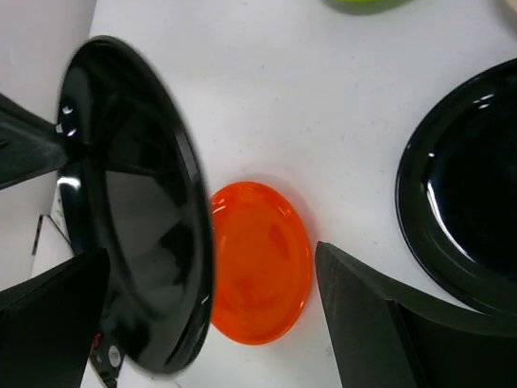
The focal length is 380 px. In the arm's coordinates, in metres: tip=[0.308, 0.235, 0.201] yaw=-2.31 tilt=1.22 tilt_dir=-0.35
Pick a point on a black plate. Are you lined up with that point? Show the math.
Black plate: at (461, 174)
Going straight down, the gripper lands at: (390, 261)
Error right in the image ≈ 0.054 m
Error up in the image ≈ 0.052 m
Image right, in the arm's axes = (cos(yaw), sin(yaw)) = (cos(-2.31), sin(-2.31)) = (-0.674, -0.739)
Image up, in the arm's axes = (-sin(yaw), cos(yaw)) = (0.739, -0.674)
Move = error right · image right + error up · image up = 0.054 · (-0.674, -0.739) + 0.052 · (0.739, -0.674) = (0.002, -0.075) m
Goal = tip + move = (0.308, 0.235) + (0.002, -0.075) = (0.310, 0.160) m
Length of the move = √(0.002² + (-0.075)²) = 0.075 m
Lined up (within 0.02 m)? 0.075 ≥ 0.02, so no
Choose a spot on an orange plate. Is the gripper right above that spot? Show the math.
Orange plate: at (262, 242)
Going straight down, the gripper lands at: (390, 261)
Error right in the image ≈ -0.112 m
Error up in the image ≈ 0.021 m
Image right, in the arm's axes = (cos(yaw), sin(yaw)) = (cos(-2.31), sin(-2.31)) = (-0.674, -0.739)
Image up, in the arm's axes = (-sin(yaw), cos(yaw)) = (0.739, -0.674)
Move = error right · image right + error up · image up = -0.112 · (-0.674, -0.739) + 0.021 · (0.739, -0.674) = (0.091, 0.069) m
Goal = tip + move = (0.308, 0.235) + (0.091, 0.069) = (0.399, 0.304) m
Length of the move = √(0.091² + 0.069²) = 0.114 m
Lined up (within 0.02 m)? 0.114 ≥ 0.02, so no
